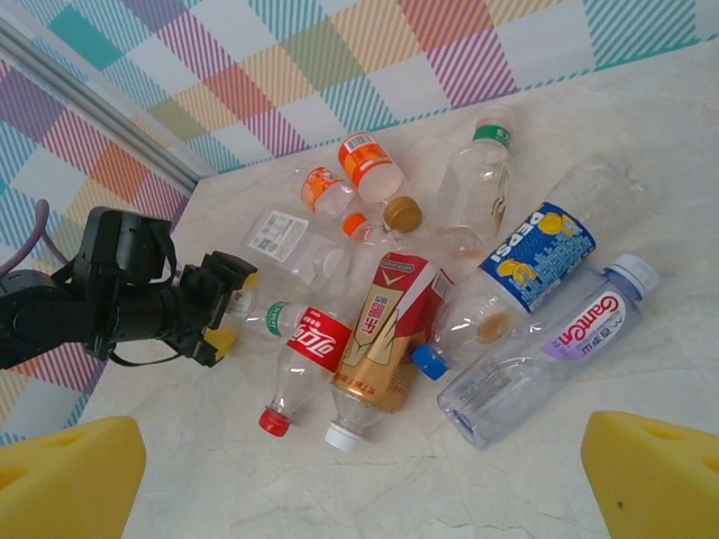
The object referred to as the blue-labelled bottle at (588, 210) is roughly 24 centimetres long.
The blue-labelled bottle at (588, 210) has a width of 5 centimetres.
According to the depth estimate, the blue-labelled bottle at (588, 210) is 35 centimetres from the camera.
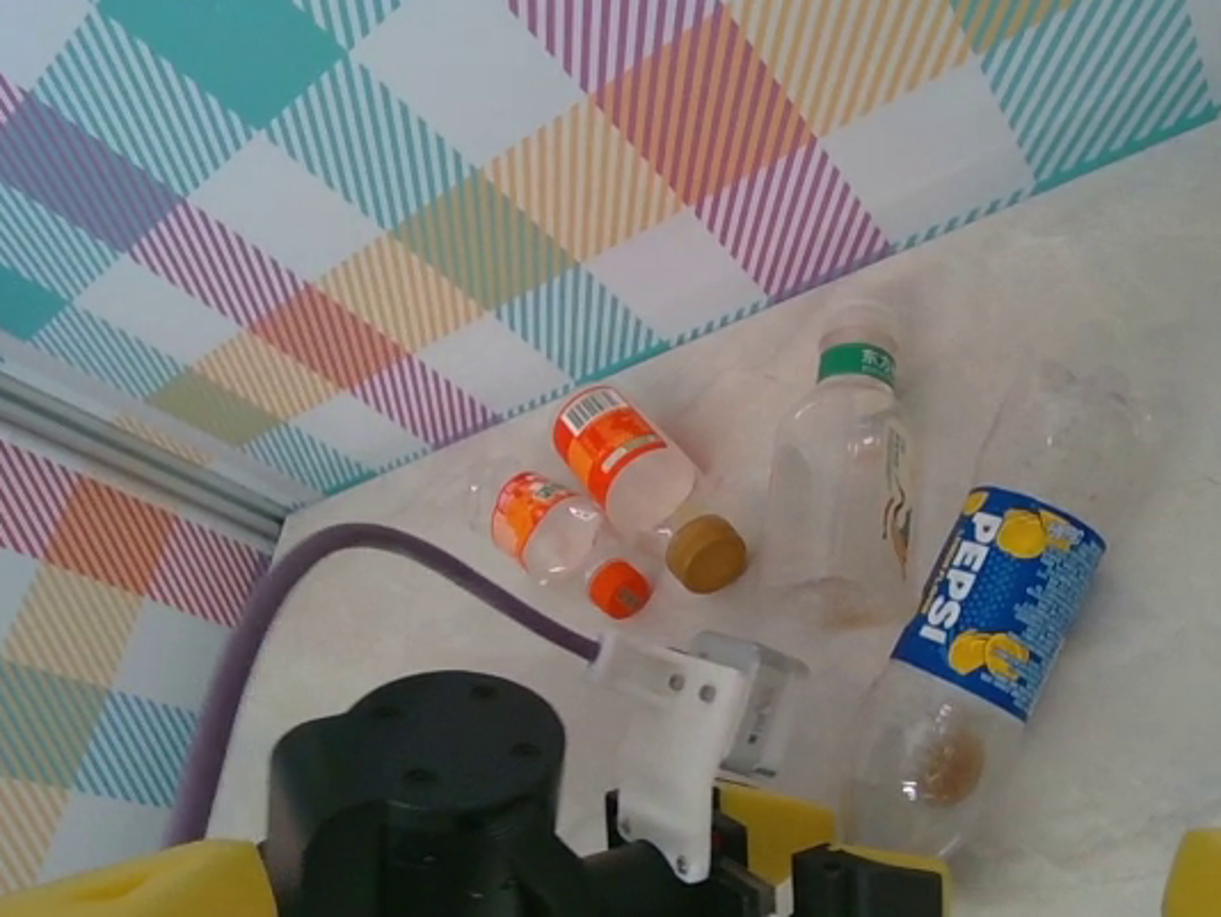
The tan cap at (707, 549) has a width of 4 centimetres.
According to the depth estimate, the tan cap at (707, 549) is 46 centimetres from the camera.
